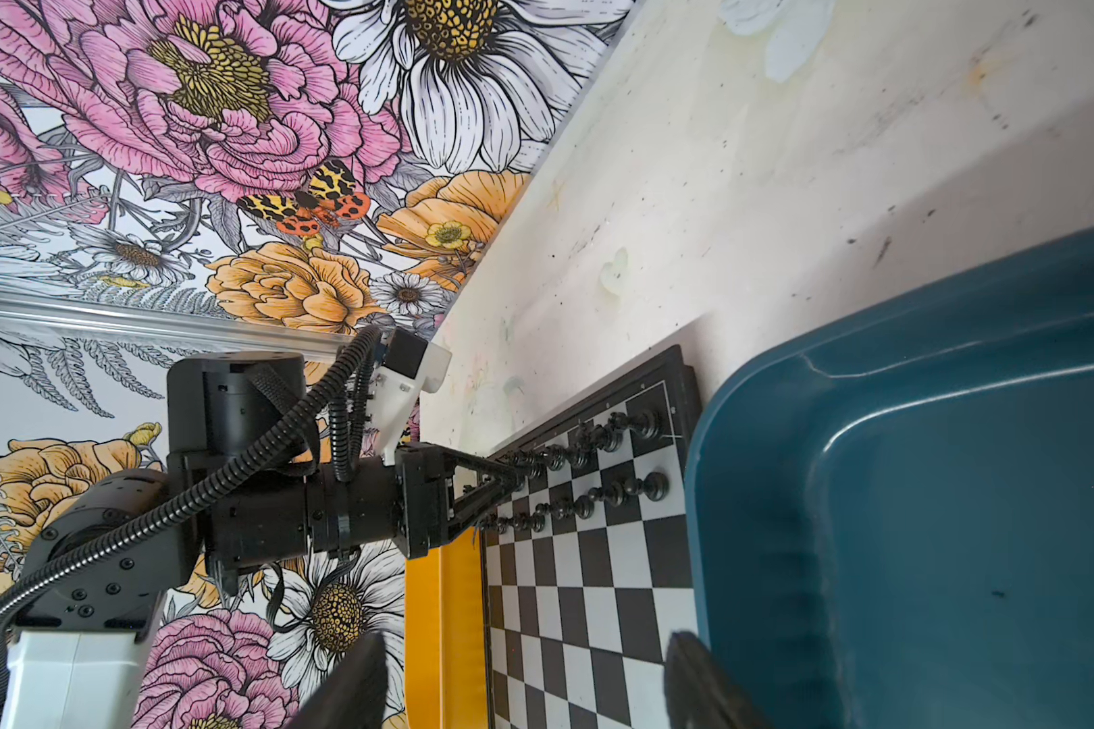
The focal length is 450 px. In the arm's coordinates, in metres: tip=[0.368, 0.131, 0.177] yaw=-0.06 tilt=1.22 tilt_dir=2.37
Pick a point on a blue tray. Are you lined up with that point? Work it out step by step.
Blue tray: pixel (936, 471)
Going straight down, the gripper lands at: (920, 585)
Error right in the picture ~ 0.010 m
Error up in the picture ~ 0.039 m
Picture right, in the arm's axes = (cos(yaw), sin(yaw)) = (cos(-0.06), sin(-0.06)) = (0.998, -0.060)
Picture up, in the arm's axes = (-sin(yaw), cos(yaw)) = (0.060, 0.998)
Move = error right * picture right + error up * picture up = 0.010 * (0.998, -0.060) + 0.039 * (0.060, 0.998) = (0.012, 0.038) m
New position = tip + move = (0.368, 0.131) + (0.012, 0.038) = (0.380, 0.169) m
Distance to move = sqrt(0.012**2 + 0.038**2) = 0.040 m
Lined up (within 0.02 m)? 0.040 >= 0.02, so no
